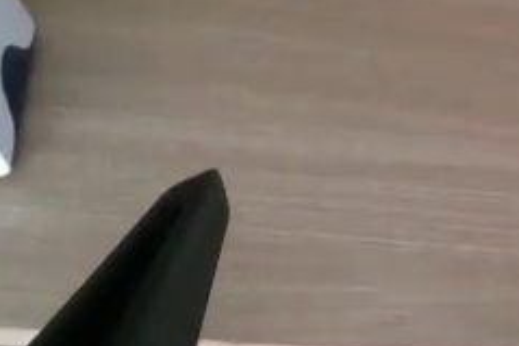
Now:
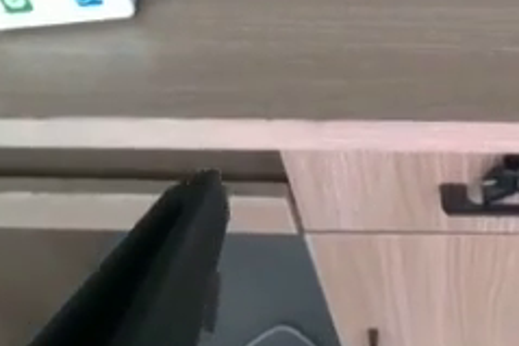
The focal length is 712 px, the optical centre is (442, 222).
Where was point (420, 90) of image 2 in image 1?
[355, 304]
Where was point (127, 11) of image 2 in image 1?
[1, 171]
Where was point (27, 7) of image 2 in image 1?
out of view
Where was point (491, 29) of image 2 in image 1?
[444, 217]
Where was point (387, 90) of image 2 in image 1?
[316, 302]
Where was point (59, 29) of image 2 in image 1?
out of view
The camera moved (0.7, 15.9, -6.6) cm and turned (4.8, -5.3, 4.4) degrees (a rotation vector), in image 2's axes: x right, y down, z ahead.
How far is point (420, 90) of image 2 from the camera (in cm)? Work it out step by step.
Same point in image 1: (355, 304)
Lens distortion: small
Without the rotation = (355, 304) rotated by (-4.8, 5.3, -4.4) degrees = (429, 368)
Parallax in y = 368 - 90 = 278 px
Pixels from centre = 368 - 222 = 146 px
Depth = (focal length * move down - pixels from centre * move ahead) / parallax = (712 * 15.9 - 146 * (-6.6)) / 278 = (11320.8 - (-963.6)) / 278 = 12284.4 / 278 = 44.2 cm
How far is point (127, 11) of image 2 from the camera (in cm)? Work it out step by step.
Same point in image 1: (1, 171)
Lens distortion: small
Without the rotation = (1, 171) rotated by (-4.8, 5.3, -4.4) degrees = (87, 262)
Parallax in y = 262 - 11 = 251 px
Pixels from centre = 262 - 222 = 40 px
Depth = (focal length * move down - pixels from centre * move ahead) / parallax = (712 * 15.9 - 40 * (-6.6)) / 251 = (11320.8 - (-264)) / 251 = 11584.8 / 251 = 46.2 cm
